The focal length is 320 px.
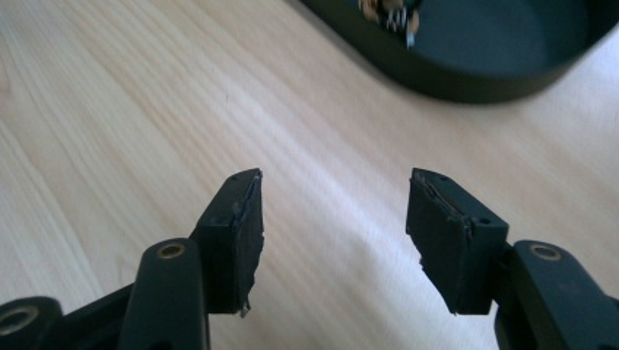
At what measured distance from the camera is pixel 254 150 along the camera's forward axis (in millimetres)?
178

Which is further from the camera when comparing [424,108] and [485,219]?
[424,108]

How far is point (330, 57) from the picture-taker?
7.77 inches

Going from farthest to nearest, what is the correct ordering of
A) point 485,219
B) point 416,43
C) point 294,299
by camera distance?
point 416,43 > point 294,299 > point 485,219

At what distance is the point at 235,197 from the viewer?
84 millimetres

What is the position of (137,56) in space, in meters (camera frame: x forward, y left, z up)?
(0.206, 0.112, 0.077)

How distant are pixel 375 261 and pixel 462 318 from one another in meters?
0.05

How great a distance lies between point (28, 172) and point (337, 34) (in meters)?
0.20

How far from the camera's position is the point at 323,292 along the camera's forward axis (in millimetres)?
152

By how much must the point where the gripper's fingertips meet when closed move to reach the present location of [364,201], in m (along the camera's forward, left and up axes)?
(0.053, -0.020, -0.008)

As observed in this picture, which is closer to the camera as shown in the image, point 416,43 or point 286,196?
point 286,196

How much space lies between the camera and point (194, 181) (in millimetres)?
174

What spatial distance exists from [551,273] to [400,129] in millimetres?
127

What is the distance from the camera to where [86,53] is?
209 millimetres

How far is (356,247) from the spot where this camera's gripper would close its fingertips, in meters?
0.06

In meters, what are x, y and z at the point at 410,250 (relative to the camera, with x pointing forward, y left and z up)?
(0.156, -0.050, -0.037)

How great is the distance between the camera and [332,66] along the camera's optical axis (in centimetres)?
19.5

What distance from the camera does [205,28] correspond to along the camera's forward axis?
21.1 cm

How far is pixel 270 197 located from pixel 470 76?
119 millimetres

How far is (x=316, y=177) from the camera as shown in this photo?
6.75 inches

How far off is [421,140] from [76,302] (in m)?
0.20

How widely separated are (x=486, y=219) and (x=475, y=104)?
132 mm

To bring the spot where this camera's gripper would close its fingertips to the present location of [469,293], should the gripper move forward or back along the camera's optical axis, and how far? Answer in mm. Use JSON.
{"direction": "back", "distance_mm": 38}

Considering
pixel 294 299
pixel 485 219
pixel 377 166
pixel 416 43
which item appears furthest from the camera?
pixel 416 43

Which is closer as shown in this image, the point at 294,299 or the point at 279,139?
the point at 294,299

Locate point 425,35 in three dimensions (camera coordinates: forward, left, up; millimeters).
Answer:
(199, -73, 88)

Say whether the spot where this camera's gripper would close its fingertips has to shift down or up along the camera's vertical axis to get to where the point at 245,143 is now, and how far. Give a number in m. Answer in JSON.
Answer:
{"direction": "up", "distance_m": 0.024}
